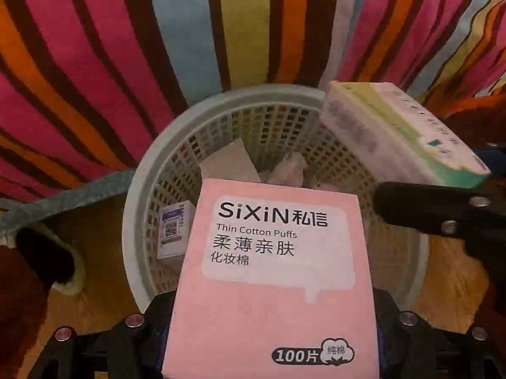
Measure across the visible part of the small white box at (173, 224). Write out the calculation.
Physical size ≈ 5.0 cm
Edges: (165, 264), (179, 202)
Size in the image = sqrt((179 - 165)^2 + (264 - 202)^2) = 64 px
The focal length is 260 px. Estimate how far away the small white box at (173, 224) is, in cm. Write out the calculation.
Depth = focal length * physical size / size in the image = 260 * 5.0 / 64 = 20.3 cm
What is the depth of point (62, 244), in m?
0.32
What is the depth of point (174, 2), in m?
0.10
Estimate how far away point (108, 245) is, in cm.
35.5
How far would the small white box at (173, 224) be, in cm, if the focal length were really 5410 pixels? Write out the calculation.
Depth = focal length * physical size / size in the image = 5410 * 5.0 / 64 = 422.7 cm
